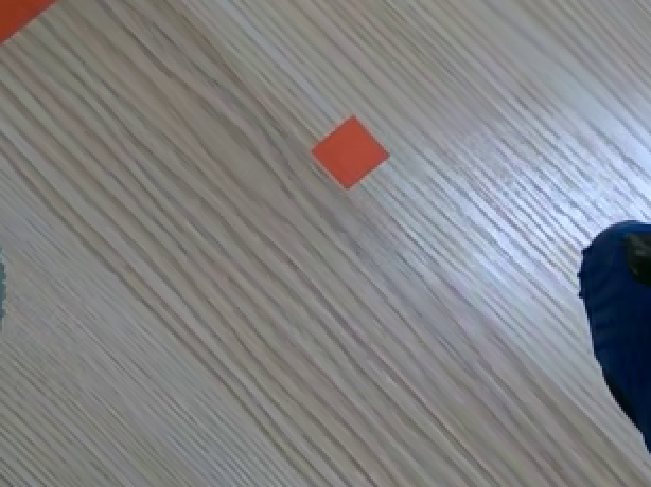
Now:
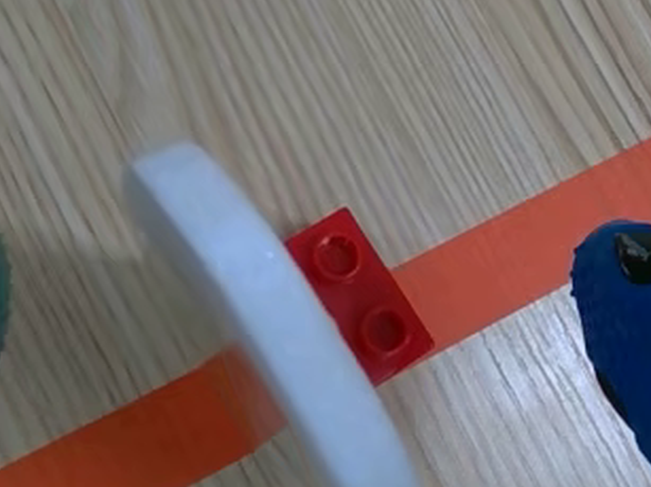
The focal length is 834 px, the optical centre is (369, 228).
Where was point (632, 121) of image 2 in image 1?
out of view
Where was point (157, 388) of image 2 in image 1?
out of view
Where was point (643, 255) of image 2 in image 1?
on the gripper
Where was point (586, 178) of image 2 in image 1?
out of view
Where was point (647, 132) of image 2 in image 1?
out of view
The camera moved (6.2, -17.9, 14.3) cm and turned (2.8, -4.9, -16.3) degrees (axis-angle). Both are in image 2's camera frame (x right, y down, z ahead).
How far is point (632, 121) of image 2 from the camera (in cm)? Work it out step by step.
Same point in image 1: out of view, so can't triangulate
Depth by eye: about 19.8 cm
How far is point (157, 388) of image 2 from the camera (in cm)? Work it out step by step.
Same point in image 1: out of view, so can't triangulate
Depth by eye: about 17.4 cm
